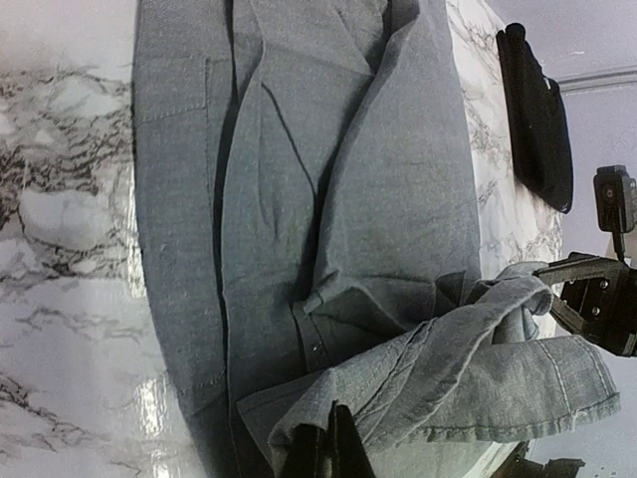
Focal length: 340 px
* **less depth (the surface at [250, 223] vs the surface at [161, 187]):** The surface at [161, 187].
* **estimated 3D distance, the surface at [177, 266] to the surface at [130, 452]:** 9.1cm.
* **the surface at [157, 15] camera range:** 11.7cm.
